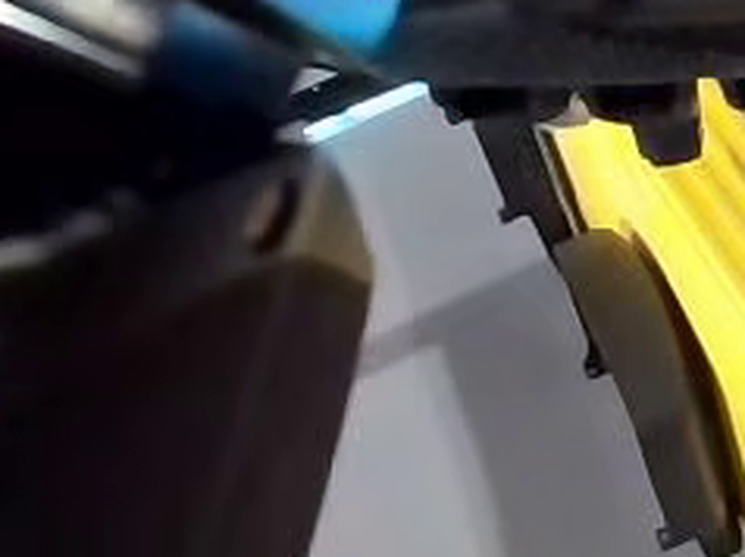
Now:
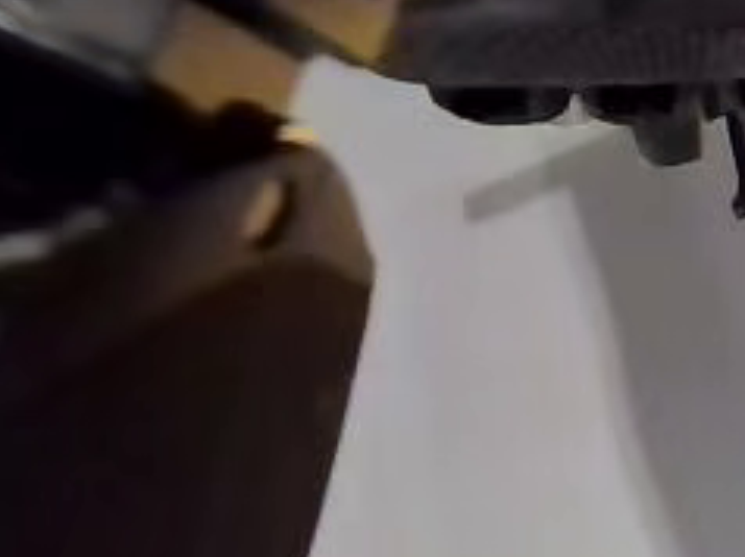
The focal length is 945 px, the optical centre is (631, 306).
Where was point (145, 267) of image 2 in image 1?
on the gripper
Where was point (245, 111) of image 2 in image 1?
on the gripper
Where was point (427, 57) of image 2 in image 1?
on the gripper
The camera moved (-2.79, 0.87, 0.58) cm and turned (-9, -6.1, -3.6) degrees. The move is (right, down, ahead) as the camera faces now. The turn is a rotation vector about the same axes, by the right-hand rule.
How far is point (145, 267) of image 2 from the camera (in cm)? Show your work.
Match in image 1: it moves with the camera, so can't triangulate
Estimated depth ≈ 5.1 cm
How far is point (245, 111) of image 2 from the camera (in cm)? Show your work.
Match in image 1: it moves with the camera, so can't triangulate
Estimated depth ≈ 6.1 cm
